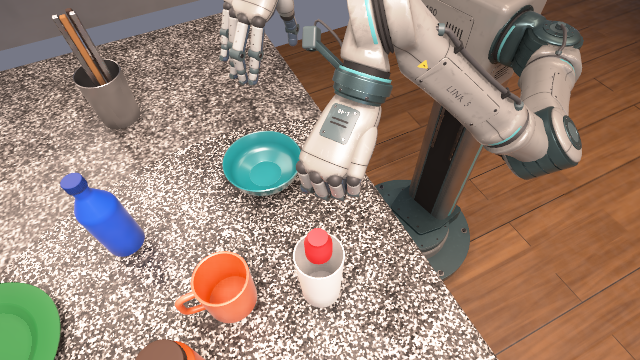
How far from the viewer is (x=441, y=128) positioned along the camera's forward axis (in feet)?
4.220

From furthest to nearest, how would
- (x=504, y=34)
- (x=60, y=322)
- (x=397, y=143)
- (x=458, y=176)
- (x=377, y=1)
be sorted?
(x=397, y=143) > (x=458, y=176) > (x=504, y=34) > (x=60, y=322) > (x=377, y=1)

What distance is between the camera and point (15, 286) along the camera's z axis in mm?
667

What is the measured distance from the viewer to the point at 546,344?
143.7cm

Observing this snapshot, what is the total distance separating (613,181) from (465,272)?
965 millimetres

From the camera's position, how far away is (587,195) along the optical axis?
183.6cm

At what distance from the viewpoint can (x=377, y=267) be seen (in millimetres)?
688

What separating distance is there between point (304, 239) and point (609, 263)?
1671 mm

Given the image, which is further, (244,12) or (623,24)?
(623,24)

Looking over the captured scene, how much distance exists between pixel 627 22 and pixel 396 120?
2.014 metres

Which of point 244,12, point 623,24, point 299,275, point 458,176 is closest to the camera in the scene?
point 244,12

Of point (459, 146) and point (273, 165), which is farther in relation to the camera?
point (459, 146)

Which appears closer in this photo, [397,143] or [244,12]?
[244,12]

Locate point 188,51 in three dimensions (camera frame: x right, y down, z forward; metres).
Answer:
(-0.388, -0.379, 1.110)

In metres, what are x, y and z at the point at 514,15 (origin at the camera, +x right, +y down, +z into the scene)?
(0.376, -0.318, 0.728)

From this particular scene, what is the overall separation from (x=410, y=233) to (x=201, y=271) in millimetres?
1131

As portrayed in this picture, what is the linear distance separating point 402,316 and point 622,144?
2080 mm

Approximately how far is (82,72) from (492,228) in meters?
1.672

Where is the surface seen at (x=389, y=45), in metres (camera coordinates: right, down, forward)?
(0.069, -0.134, 0.374)

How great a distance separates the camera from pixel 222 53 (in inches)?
21.28

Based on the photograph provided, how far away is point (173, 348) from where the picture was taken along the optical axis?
1.580 ft

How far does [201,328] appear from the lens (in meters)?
0.632

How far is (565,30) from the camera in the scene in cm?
67.4
